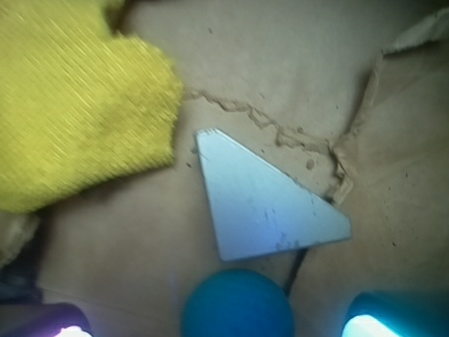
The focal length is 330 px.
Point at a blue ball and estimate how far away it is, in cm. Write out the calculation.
Pixel: (238, 325)
Opposite edges: (181, 330), (294, 330)
Apparent size = 294 - 181 = 113 px
Physical size ≈ 4.1 cm
Distance from the camera = focal length × physical size / apparent size = 330 × 4.1 / 113 = 12.0 cm
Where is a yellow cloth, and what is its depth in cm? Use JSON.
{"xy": [33, 106], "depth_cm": 10.2}
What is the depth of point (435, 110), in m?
0.122
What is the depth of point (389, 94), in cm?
12.1
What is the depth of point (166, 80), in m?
0.107
